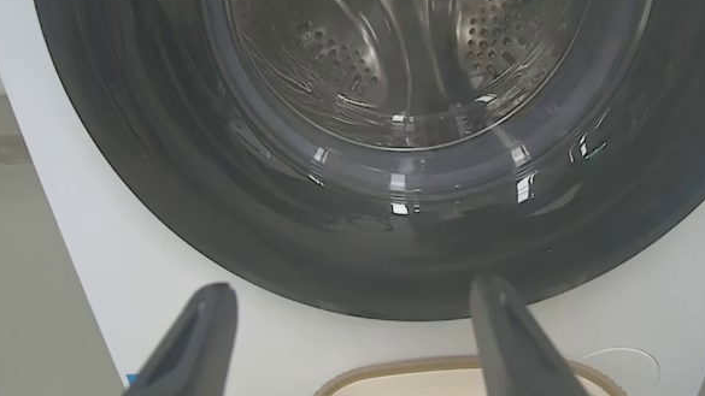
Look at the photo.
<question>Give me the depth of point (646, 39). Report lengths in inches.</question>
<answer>15.3 inches.</answer>
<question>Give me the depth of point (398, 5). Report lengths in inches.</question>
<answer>17.2 inches.</answer>
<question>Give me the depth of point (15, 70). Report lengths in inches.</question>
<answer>16.3 inches.</answer>
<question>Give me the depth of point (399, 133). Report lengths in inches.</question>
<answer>18.9 inches.</answer>
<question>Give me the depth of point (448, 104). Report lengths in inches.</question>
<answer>18.6 inches.</answer>
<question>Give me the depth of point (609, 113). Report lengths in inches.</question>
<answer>16.6 inches.</answer>
